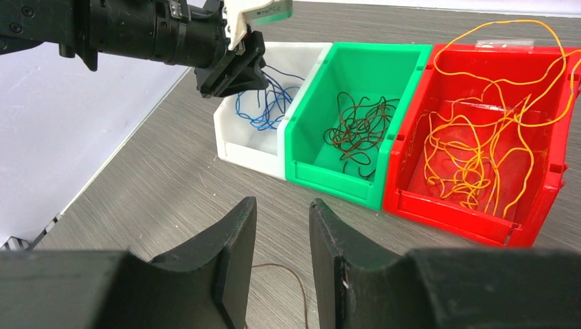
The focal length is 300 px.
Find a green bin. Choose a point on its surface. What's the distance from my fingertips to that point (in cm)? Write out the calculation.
Where the fingertips would meet: pixel (280, 204), depth ~ 14.9 cm
Green bin: pixel (370, 70), depth ~ 37.6 cm
Forward = object depth - fingertip depth = 37.6 - 14.9 = 22.7 cm
Right of the fingertips ~ 10.9 cm
Down from the fingertips ~ -14.2 cm
Straight-line distance = sqrt(forward**2 + right**2 + down**2) = sqrt(22.7**2 + 10.9**2 + (-14.2)**2) = 28.9 cm
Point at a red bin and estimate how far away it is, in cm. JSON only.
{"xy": [414, 201], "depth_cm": 27.5}
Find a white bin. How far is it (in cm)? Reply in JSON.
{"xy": [238, 150], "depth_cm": 40.2}
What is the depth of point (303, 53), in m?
0.409
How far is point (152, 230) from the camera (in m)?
0.454
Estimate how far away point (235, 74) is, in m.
0.312
